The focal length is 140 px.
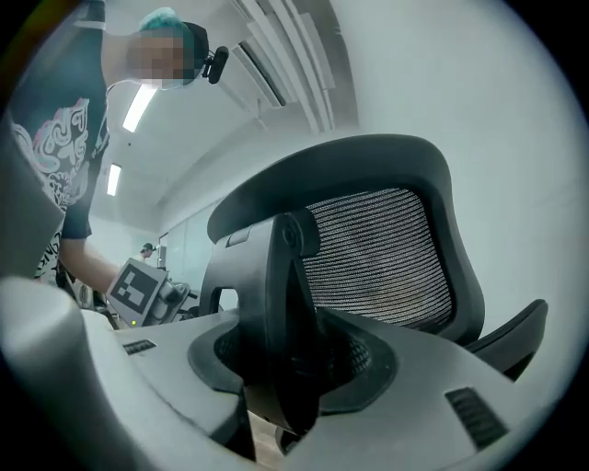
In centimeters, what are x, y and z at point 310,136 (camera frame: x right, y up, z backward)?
(20.9, 129.2, -161.5)

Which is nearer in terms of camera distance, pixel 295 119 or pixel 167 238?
pixel 295 119

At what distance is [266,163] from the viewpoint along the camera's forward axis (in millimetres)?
1815

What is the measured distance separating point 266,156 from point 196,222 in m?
1.748

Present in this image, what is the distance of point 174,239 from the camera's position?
2.624 meters

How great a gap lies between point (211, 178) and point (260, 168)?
3.687ft

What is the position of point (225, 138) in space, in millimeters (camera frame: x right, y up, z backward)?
(-1215, 1667, -1990)

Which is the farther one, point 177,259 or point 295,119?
point 177,259

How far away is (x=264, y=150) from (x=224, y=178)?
835 millimetres

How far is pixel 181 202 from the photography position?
2.573 meters

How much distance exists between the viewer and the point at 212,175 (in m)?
2.234

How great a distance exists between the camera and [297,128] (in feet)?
5.632

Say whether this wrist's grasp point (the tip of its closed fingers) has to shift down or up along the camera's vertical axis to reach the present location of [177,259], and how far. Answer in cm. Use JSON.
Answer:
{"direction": "down", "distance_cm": 50.6}

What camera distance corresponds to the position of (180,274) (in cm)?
229.7

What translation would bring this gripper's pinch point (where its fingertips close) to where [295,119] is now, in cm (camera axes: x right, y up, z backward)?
(2.3, 178.9, -163.8)

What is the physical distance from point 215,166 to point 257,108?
1.286 metres

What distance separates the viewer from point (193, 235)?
226.0 cm

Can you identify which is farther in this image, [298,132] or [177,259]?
[177,259]

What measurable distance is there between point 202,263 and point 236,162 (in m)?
1.761

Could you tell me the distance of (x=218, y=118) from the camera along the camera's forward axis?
1.618 metres

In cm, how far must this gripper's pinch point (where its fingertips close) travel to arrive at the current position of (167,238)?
420.5

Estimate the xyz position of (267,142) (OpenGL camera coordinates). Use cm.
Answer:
(-42.0, 140.8, -187.9)

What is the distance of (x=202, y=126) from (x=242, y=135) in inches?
26.99

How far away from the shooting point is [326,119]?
135.6cm
